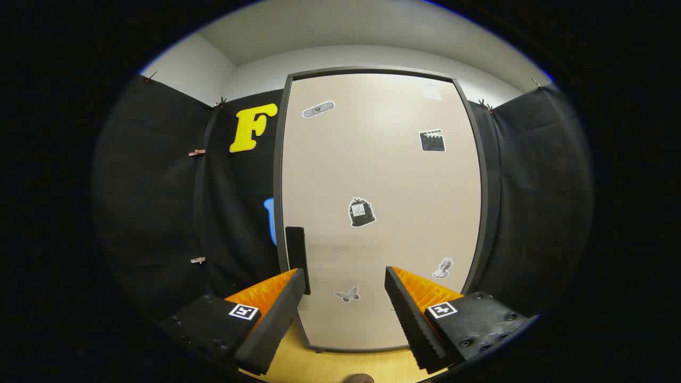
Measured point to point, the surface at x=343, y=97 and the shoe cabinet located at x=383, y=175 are 184 mm apart.
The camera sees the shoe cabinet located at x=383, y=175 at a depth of 260 mm.
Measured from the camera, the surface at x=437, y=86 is 237 mm away.
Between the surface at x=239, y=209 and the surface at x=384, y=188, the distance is 768 mm.
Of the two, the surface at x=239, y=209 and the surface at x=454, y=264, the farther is the surface at x=239, y=209.
